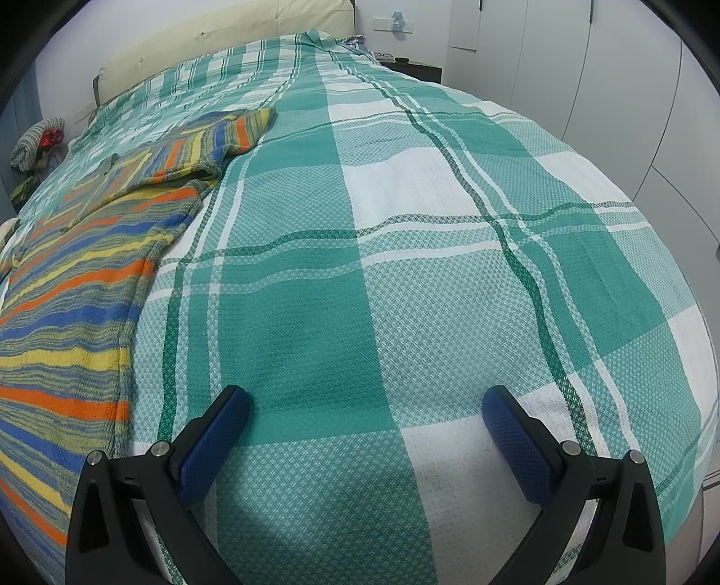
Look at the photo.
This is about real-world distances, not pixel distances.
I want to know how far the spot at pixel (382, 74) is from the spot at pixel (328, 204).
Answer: approximately 55.6 centimetres
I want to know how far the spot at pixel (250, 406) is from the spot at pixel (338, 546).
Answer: approximately 6.0 centimetres
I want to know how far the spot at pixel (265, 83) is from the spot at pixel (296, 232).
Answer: approximately 73.5 centimetres
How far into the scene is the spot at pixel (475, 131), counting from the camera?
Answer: approximately 19.9 centimetres
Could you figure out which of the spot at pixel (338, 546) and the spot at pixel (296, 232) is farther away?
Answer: the spot at pixel (296, 232)
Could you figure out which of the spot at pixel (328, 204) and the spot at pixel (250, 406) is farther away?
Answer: the spot at pixel (328, 204)
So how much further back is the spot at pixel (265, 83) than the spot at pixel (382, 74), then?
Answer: approximately 7.8 centimetres
